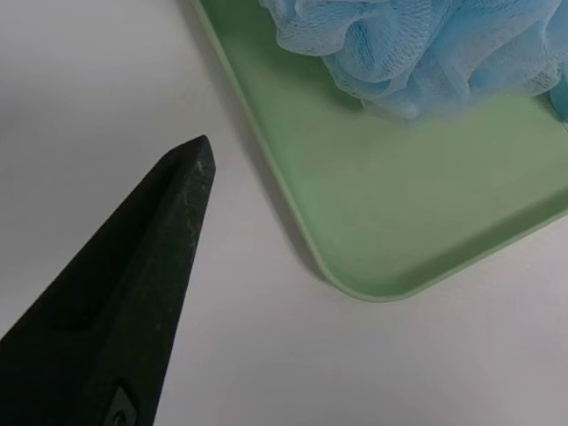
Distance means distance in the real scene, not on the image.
The straight-line distance between the spot at (181, 347) and the spot at (174, 395) is 2.2 centimetres.
When the spot at (39, 128) and the spot at (544, 42) are compared by camera distance, the farther is the spot at (39, 128).
Relative to the camera, the spot at (276, 162) sits at a depth of 24.4 centimetres.
From the lens, the spot at (448, 251) is about 26.0 centimetres away.
The spot at (181, 347) has a depth from the camera of 26.1 centimetres.
